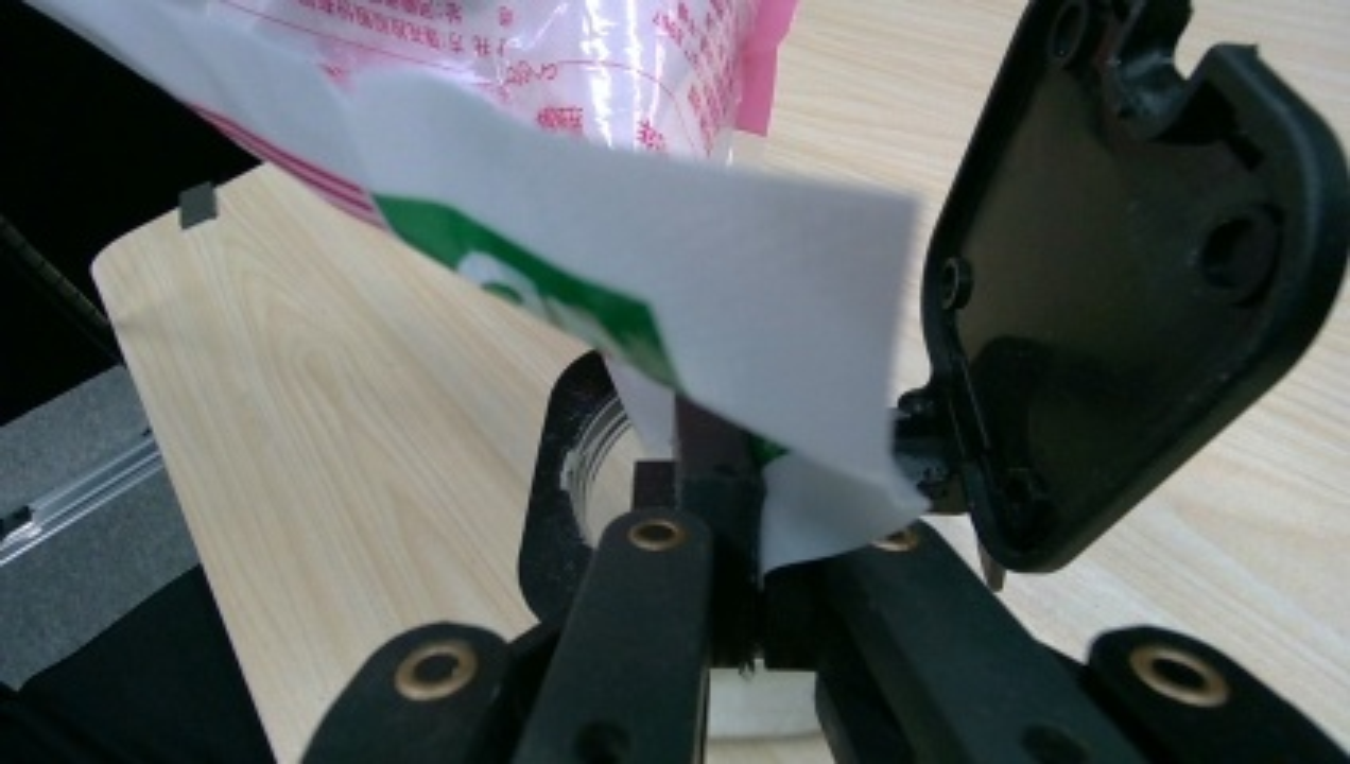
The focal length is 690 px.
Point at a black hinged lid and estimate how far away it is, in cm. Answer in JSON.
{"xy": [1131, 275], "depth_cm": 8.4}
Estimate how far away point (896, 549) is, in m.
0.072
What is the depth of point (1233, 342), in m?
0.066
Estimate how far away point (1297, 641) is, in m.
0.176
